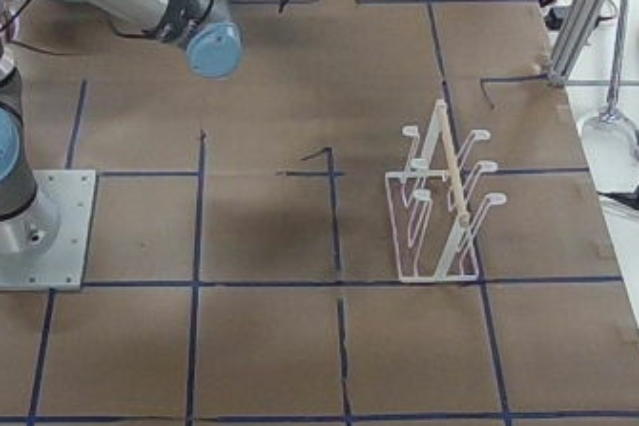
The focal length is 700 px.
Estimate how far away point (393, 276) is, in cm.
118.3
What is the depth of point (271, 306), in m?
1.16
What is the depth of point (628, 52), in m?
1.55
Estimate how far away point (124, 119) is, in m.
1.36
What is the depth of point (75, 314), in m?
1.15
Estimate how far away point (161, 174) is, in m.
1.30
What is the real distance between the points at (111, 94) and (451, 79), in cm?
67.9
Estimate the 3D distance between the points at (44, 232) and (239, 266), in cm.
33.3
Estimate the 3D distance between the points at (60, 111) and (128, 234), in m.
0.34
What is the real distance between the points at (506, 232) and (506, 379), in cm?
28.3
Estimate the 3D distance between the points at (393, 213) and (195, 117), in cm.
43.3
